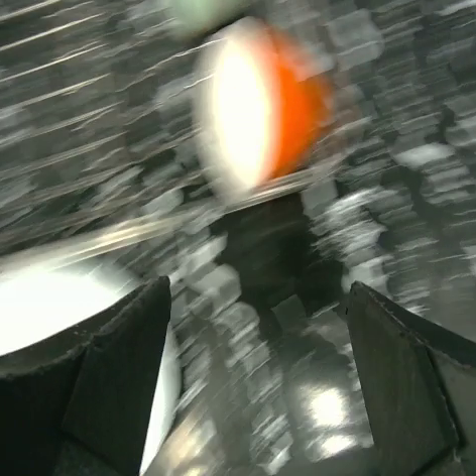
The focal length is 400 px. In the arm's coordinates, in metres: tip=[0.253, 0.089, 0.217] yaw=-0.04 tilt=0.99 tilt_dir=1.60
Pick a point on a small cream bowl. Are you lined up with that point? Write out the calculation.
Small cream bowl: pixel (256, 102)
Spot straight below the gripper: (280, 286)
Error right in the image ~ -0.009 m
Error up in the image ~ 0.118 m
Image right, in the arm's axes = (cos(yaw), sin(yaw)) = (cos(-0.04), sin(-0.04)) = (0.999, -0.040)
Image up, in the arm's axes = (-sin(yaw), cos(yaw)) = (0.040, 0.999)
Move = error right * image right + error up * image up = -0.009 * (0.999, -0.040) + 0.118 * (0.040, 0.999) = (-0.004, 0.118) m
New position = tip + move = (0.253, 0.089) + (-0.004, 0.118) = (0.249, 0.207) m
Distance to move = sqrt((-0.004)**2 + 0.118**2) = 0.118 m
Lined up (within 0.02 m)? 0.118 >= 0.02, so no
